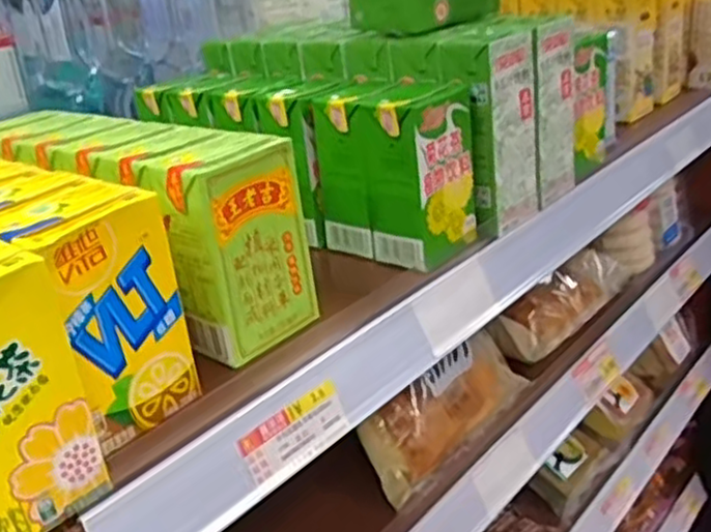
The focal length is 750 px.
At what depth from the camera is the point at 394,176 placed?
0.466 m

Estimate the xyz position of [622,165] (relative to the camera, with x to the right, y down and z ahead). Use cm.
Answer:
(26.6, -10.1, 74.9)

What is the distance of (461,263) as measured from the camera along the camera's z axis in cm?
50.6

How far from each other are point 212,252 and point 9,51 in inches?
14.73

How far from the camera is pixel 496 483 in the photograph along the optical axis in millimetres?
570

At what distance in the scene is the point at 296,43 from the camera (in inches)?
22.28

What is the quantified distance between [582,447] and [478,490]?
277mm

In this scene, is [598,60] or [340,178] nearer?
[340,178]

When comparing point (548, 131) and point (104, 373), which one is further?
point (548, 131)

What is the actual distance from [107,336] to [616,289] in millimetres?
578

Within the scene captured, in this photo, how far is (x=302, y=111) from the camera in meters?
0.497

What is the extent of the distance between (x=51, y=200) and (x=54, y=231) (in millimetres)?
38

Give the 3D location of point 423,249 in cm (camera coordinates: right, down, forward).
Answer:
(4.2, -1.0, 46.9)

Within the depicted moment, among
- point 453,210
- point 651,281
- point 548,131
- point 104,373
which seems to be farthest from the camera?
point 651,281

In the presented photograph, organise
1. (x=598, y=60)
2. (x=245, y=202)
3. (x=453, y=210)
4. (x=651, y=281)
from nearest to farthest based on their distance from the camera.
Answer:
(x=245, y=202)
(x=453, y=210)
(x=598, y=60)
(x=651, y=281)

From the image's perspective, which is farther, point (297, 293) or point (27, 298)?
point (297, 293)

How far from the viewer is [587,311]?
694mm

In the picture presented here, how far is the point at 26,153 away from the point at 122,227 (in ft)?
0.577

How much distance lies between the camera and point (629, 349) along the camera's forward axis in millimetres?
785

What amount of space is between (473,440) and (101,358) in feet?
1.120

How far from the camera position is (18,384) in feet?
0.904

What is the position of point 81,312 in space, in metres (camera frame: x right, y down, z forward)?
(-0.115, 0.019, 0.314)

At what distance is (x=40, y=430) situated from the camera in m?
0.284
